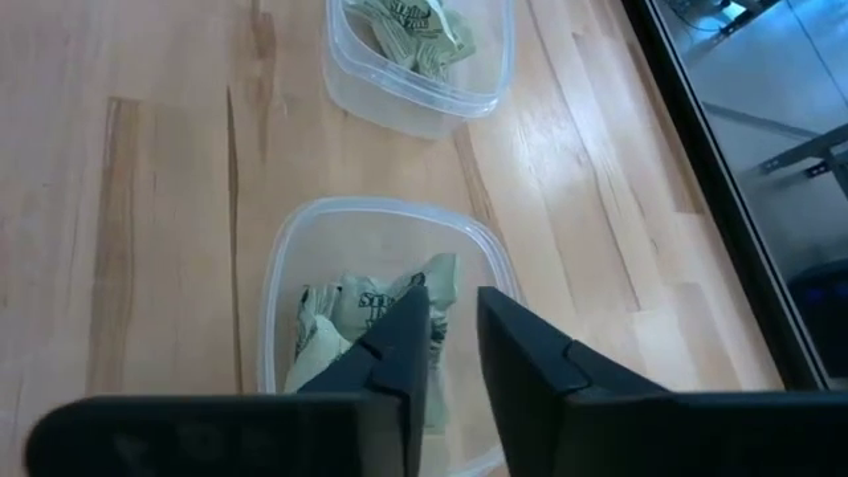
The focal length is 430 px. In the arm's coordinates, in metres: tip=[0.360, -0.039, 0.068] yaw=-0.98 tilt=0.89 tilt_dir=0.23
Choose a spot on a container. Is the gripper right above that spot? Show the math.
Container: at (416, 97)
Where the gripper would land: (367, 360)
Gap right in the image ≈ 0.003 m
Gap up in the image ≈ 0.106 m
Image right, in the arm's axes = (cos(yaw), sin(yaw)) = (cos(-0.98), sin(-0.98)) = (0.557, -0.830)
Image up, in the arm's axes = (-sin(yaw), cos(yaw)) = (0.830, 0.557)
Move = gap right × image right + gap up × image up = 0.003 × (0.557, -0.830) + 0.106 × (0.830, 0.557) = (0.090, 0.057) m
Goal = tip + move = (0.360, -0.039) + (0.090, 0.057) = (0.450, 0.018) m
Length of the move = √(0.090² + 0.057²) = 0.107 m
Lined up (within 0.02 m)? 0.107 ≥ 0.02, so no
